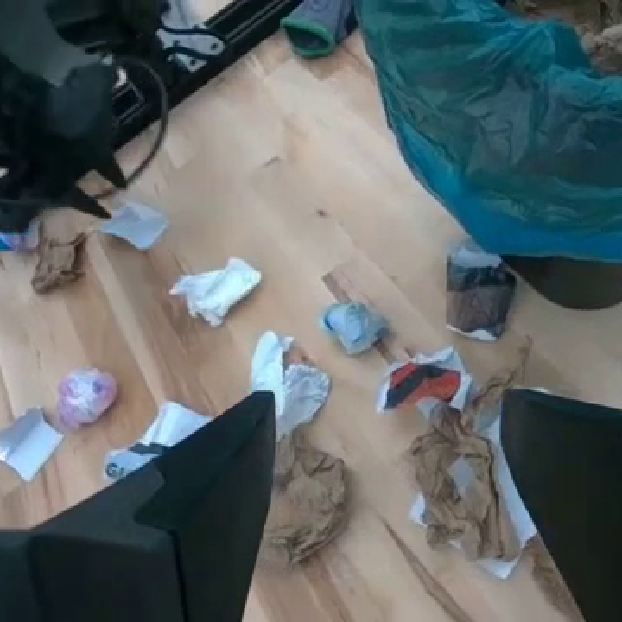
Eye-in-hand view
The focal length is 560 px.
1. Any idea how wide the white paper scrap at 28,441 is?
A) 46 mm B) 20 mm C) 31 mm D) 70 mm
A)
2. Compute the depth of the white paper scrap at 28,441 in camera coordinates.
A) 501 mm B) 238 mm
A)
